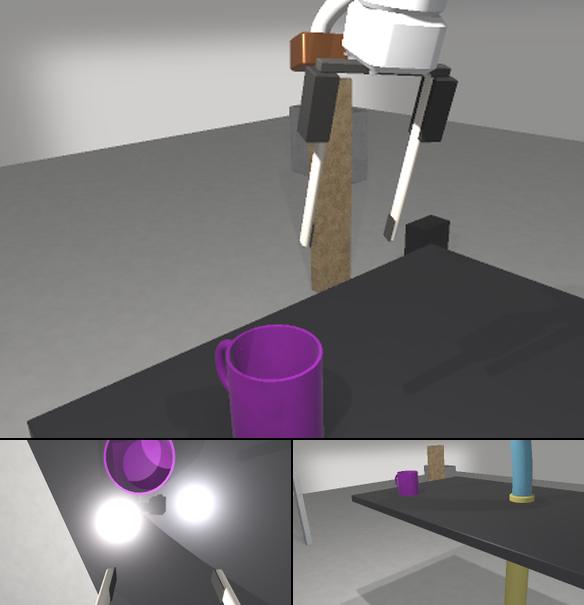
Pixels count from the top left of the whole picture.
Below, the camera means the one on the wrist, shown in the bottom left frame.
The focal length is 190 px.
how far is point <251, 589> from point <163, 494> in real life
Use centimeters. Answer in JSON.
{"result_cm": 24.8}
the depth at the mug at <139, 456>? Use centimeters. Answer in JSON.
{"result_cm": 33.0}
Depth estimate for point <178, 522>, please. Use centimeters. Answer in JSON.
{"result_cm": 34.9}
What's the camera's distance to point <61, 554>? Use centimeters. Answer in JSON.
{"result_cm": 121.5}
